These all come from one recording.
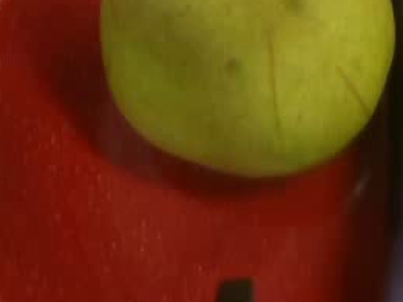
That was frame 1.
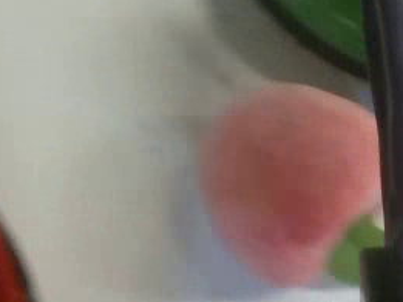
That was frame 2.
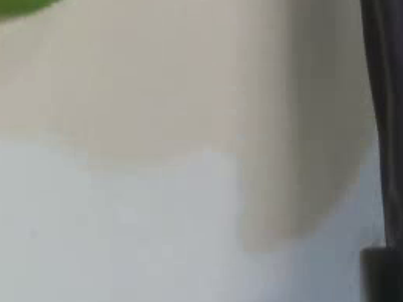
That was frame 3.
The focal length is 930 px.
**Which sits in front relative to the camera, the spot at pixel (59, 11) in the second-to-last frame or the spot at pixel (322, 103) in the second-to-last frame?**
spot at pixel (322, 103) in the second-to-last frame

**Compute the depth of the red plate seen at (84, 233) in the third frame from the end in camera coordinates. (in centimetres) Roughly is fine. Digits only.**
27

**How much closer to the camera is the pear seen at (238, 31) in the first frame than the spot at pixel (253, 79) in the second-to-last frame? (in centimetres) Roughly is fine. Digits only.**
17

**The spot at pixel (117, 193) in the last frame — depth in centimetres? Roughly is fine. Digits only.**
28

